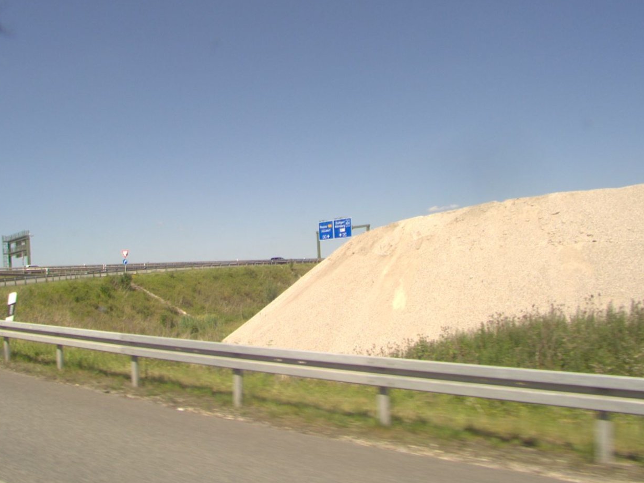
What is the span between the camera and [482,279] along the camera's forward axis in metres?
30.1

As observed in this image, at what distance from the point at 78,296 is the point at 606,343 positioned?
43.7 meters

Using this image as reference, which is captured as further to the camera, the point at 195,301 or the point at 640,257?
the point at 195,301

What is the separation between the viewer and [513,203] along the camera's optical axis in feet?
117

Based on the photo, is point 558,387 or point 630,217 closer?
point 558,387

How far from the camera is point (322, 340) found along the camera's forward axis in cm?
3054

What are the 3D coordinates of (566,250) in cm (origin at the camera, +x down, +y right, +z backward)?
(56, 1318, -2972)

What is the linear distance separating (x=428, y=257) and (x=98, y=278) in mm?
41414

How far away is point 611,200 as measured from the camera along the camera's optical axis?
32.5 metres

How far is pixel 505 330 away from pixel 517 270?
47.0 ft

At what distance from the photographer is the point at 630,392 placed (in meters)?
11.7

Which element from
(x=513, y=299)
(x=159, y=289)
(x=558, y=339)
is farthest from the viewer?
(x=159, y=289)

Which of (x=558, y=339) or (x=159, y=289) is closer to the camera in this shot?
(x=558, y=339)

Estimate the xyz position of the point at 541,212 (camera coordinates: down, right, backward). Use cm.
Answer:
(-163, 1338, -3365)

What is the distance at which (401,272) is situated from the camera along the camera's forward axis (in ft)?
110

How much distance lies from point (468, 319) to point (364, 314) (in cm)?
625

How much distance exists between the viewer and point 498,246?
106 ft

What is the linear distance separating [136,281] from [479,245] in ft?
146

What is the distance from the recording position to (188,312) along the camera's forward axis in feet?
198

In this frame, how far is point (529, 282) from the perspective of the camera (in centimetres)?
2840

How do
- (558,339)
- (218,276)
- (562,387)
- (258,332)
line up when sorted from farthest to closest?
1. (218,276)
2. (258,332)
3. (558,339)
4. (562,387)

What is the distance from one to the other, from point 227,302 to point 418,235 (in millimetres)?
38383

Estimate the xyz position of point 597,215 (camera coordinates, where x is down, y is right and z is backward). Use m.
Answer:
(-1.35, 15.59, -31.60)
